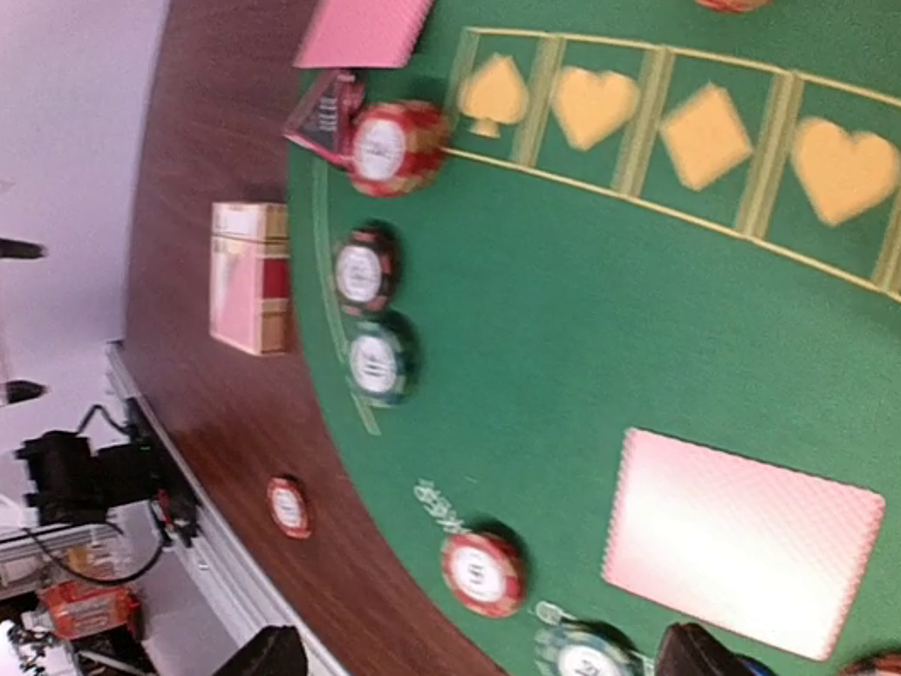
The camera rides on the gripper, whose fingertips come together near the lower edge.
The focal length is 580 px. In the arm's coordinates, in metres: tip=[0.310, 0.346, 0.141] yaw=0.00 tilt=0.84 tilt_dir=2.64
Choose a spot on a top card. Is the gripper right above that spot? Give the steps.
Top card: pixel (748, 545)
Spot straight below the gripper: (724, 502)
Gap right in the image ≈ 0.010 m
Gap up in the image ≈ -0.014 m
Image right, in the arm's axes = (cos(yaw), sin(yaw)) = (cos(0.00), sin(0.00)) = (1.000, 0.000)
Image up, in the arm's axes = (-sin(yaw), cos(yaw)) = (0.000, 1.000)
Move = gap right × image right + gap up × image up = 0.010 × (1.000, 0.000) + (-0.014) × (0.000, 1.000) = (0.010, -0.014) m
New position = tip + move = (0.310, 0.346) + (0.010, -0.014) = (0.320, 0.332) m
Distance to move = √(0.010² + (-0.014)²) = 0.017 m
Lined up (within 0.02 m)? 0.017 < 0.02, so yes
